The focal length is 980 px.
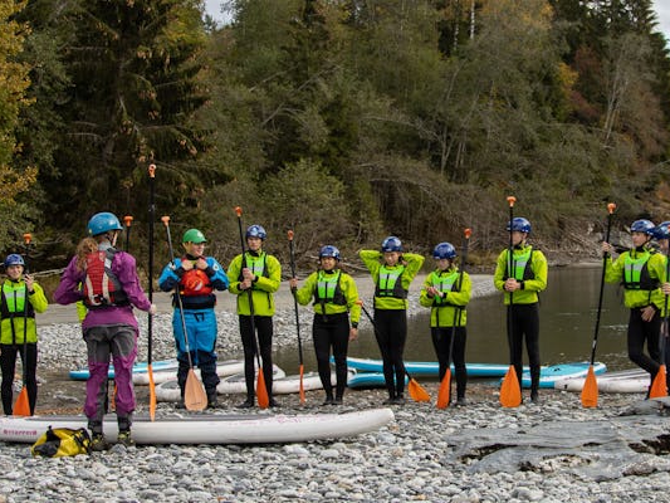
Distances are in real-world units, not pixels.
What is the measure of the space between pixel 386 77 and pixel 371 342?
2941cm

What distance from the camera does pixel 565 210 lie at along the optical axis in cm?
4969

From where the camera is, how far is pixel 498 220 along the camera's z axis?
47.2 metres

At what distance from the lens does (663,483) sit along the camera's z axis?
7.70 metres

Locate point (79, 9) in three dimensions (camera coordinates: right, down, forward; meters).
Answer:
(-7.28, -6.93, 28.72)

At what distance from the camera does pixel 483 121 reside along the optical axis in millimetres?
47973

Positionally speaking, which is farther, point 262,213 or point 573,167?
point 573,167

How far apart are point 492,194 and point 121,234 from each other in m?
23.9

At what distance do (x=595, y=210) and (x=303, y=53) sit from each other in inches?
775

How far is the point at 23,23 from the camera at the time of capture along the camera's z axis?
2954cm

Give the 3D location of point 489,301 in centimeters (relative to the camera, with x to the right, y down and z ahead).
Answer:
(483, 155, 3050)

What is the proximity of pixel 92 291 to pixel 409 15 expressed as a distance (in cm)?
4245

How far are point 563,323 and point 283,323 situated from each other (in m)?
6.82

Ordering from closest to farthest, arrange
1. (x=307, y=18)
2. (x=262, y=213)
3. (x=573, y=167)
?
(x=262, y=213) < (x=307, y=18) < (x=573, y=167)

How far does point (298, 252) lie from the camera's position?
38.3m

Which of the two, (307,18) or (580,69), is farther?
(580,69)

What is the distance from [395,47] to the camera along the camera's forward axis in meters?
47.8

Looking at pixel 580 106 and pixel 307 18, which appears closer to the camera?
pixel 307 18

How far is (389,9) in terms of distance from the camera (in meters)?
49.0

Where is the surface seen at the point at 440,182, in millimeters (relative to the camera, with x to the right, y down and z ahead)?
(4964, -3216, 45994)

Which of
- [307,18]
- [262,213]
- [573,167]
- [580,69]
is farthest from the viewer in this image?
[580,69]

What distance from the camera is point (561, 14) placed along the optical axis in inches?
2334

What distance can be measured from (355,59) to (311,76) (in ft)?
23.5
